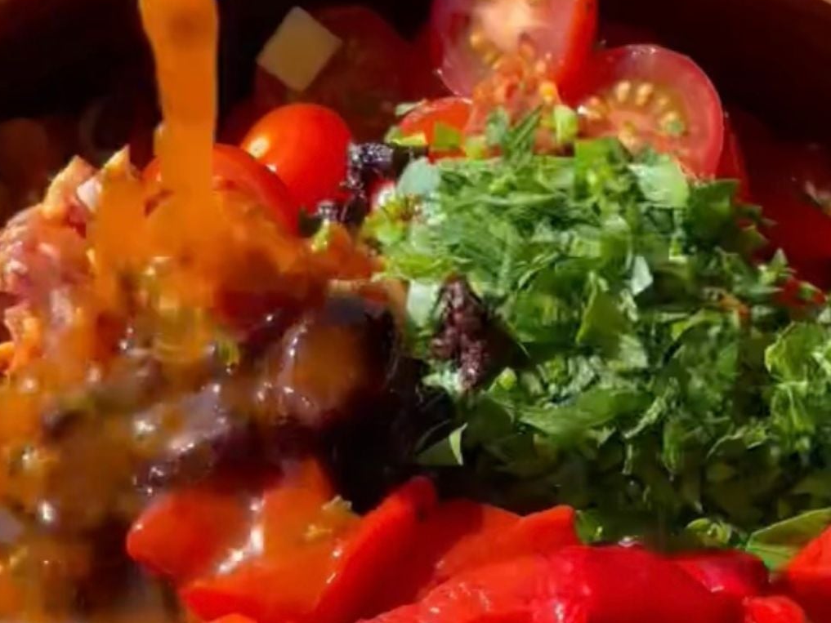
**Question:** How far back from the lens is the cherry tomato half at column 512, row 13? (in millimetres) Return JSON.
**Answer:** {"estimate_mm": 385}

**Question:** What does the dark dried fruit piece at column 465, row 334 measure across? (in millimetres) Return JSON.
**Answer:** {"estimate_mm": 9}

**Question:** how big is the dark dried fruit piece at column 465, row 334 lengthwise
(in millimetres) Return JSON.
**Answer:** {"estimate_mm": 15}

